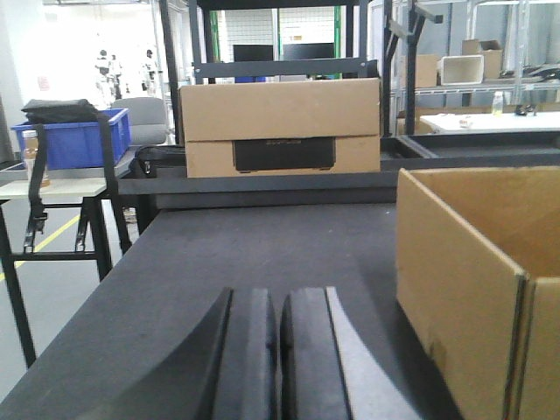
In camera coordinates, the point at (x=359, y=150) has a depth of 102.4 cm.
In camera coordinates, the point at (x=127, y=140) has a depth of 175.0 cm.
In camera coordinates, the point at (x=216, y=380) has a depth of 7.1 cm.
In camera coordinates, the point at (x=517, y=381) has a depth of 31.8 cm.
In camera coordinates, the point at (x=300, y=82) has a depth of 97.3 cm.
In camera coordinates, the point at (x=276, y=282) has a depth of 70.8 cm.
